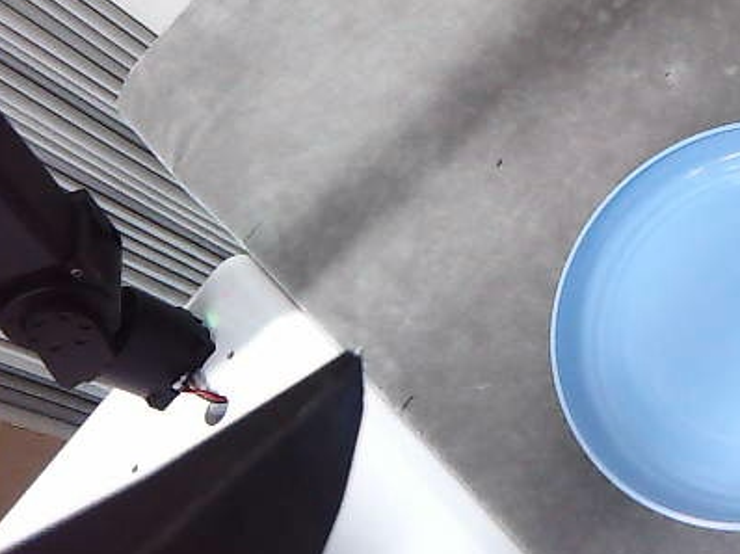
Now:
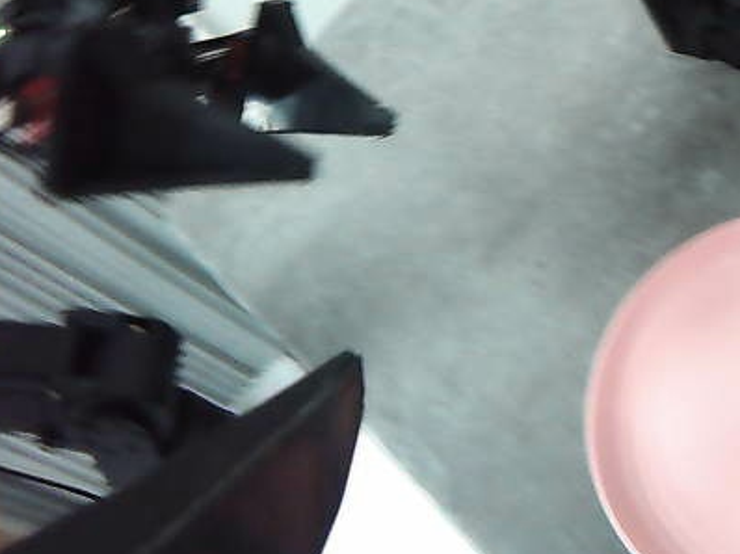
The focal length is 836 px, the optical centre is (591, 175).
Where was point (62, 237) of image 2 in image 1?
[28, 125]
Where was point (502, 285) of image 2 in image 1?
[460, 182]
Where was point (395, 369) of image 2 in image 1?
[350, 266]
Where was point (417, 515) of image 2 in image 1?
[370, 413]
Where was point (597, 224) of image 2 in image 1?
[559, 118]
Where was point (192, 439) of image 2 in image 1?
[140, 336]
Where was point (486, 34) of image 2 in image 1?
out of view
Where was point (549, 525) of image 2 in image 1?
[501, 425]
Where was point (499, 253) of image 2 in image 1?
[457, 148]
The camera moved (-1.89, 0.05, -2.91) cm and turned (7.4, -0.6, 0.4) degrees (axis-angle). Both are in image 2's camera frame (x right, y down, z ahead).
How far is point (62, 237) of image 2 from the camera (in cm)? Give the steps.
Match in image 1: (28, 125)
Lens distortion: small
Without the rotation = (28, 125) rotated by (-7.4, 0.6, -0.4) degrees = (40, 237)
Shift in x = 40 − 62 = -22 px
Pixels from centre = 40 − 591 = -551 px
Depth = (focal length × move right − pixels from centre × move ahead) / shift = (836 × (-1.89) − (-551) × (-2.91)) / (-22) = (-1580.04 − 1603.41) / (-22) = -3183.45 / (-22) = 144.7 cm
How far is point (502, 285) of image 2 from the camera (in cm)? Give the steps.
Match in image 1: (460, 182)
Lens distortion: small
Without the rotation = (460, 182) rotated by (-7.4, 0.6, -0.4) degrees = (468, 292)
Shift in x = 468 − 502 = -34 px
Pixels from centre = 468 − 591 = -123 px
Depth = (focal length × move right − pixels from centre × move ahead) / shift = (836 × (-1.89) − (-123) × (-2.91)) / (-34) = (-1580.04 − 357.93) / (-34) = -1937.97 / (-34) = 57.0 cm
